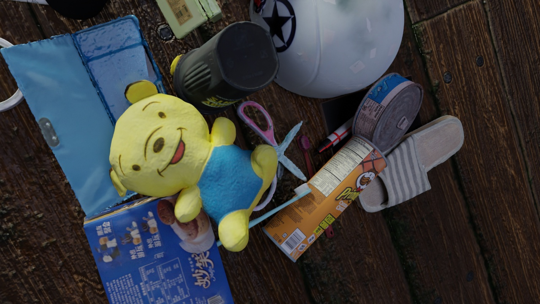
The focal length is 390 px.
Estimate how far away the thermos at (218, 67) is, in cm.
48.9
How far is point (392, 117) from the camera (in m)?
0.626
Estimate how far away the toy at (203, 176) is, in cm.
49.3
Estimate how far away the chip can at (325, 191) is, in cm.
62.3
